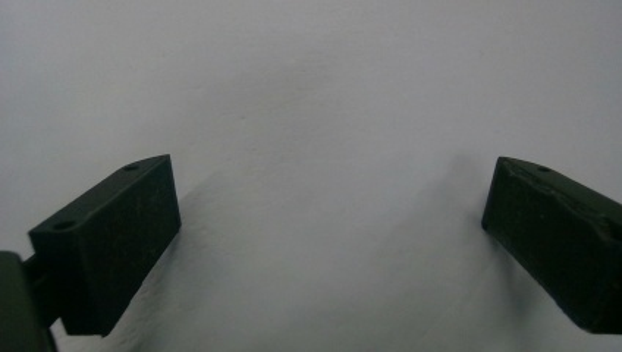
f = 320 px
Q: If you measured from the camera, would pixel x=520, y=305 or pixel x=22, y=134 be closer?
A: pixel x=520, y=305
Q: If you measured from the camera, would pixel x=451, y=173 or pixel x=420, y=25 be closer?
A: pixel x=451, y=173
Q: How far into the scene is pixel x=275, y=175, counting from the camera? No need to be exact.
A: around 0.11 metres
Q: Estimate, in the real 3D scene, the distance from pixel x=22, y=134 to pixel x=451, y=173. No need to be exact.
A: around 0.15 metres
